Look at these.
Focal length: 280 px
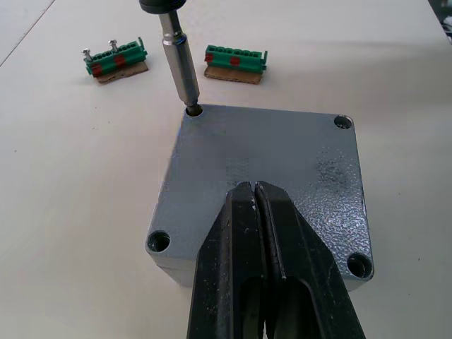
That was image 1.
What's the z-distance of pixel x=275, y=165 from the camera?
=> 109 millimetres.
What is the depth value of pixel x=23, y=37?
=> 244 millimetres.
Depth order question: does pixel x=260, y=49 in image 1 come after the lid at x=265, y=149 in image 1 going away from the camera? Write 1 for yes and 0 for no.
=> 1
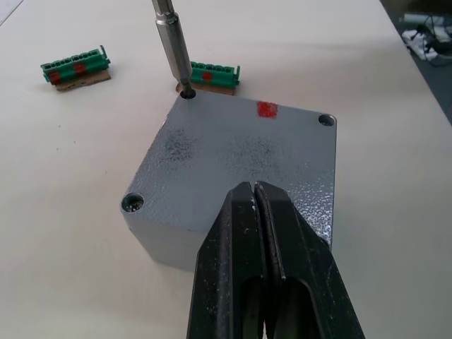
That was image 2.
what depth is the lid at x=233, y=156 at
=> 107 millimetres.
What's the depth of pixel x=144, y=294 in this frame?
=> 120 millimetres.
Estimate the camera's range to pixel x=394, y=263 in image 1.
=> 125 millimetres.
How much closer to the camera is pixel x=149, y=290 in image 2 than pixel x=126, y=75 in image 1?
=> 90 millimetres.
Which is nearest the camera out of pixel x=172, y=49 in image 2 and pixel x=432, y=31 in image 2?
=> Pixel x=172, y=49 in image 2.
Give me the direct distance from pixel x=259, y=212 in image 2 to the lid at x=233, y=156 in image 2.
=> 29 millimetres.
